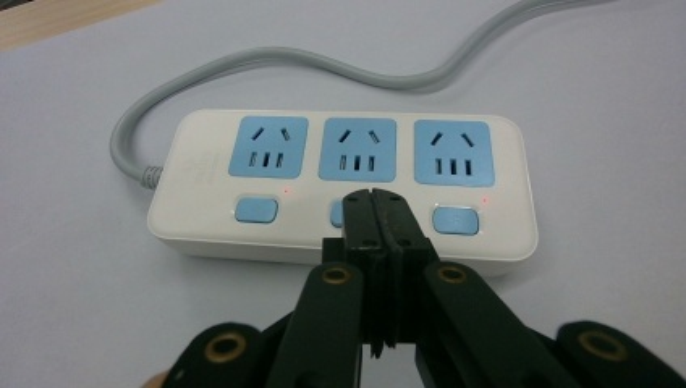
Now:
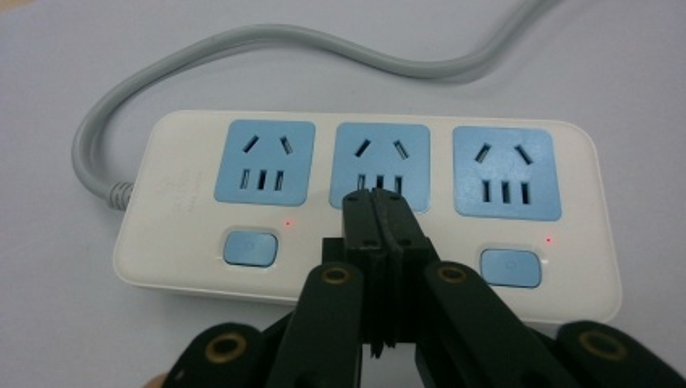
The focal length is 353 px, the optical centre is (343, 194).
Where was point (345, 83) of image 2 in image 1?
[334, 93]
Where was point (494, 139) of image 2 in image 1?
[445, 129]
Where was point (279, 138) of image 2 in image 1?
[279, 129]
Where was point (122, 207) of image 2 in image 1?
[152, 185]
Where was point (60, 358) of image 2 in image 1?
[96, 308]
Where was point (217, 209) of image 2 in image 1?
[230, 181]
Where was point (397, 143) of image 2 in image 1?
[371, 132]
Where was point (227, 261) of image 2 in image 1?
[238, 219]
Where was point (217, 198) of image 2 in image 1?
[230, 173]
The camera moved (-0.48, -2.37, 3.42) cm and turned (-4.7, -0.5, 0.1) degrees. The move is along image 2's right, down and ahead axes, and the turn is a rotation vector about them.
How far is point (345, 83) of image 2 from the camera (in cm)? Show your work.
In image 1: (334, 93)
Lens distortion: small
With the camera's turn undone = (334, 93) rotated by (4.7, 0.5, -0.1) degrees = (337, 61)
Parallax in y = 61 - 83 = -22 px
Pixels from centre = 61 - 194 = -133 px
Depth = (focal length × move down - pixels from centre × move ahead) / parallax = (353 × (-2.37) - (-133) × 3.42) / (-22) = (-836.61 - (-454.86)) / (-22) = -381.75 / (-22) = 17.4 cm
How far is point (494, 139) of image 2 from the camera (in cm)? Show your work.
In image 1: (445, 129)
Lens distortion: small
With the camera's turn undone = (445, 129) rotated by (4.7, 0.5, -0.1) degrees = (450, 98)
Parallax in x = 450 - 494 = -44 px
Pixels from centre = 450 - 343 = 107 px
Depth = (focal length × move right - pixels from centre × move ahead) / parallax = (353 × (-0.48) - 107 × 3.42) / (-44) = (-169.44 - 365.94) / (-44) = -535.38 / (-44) = 12.2 cm
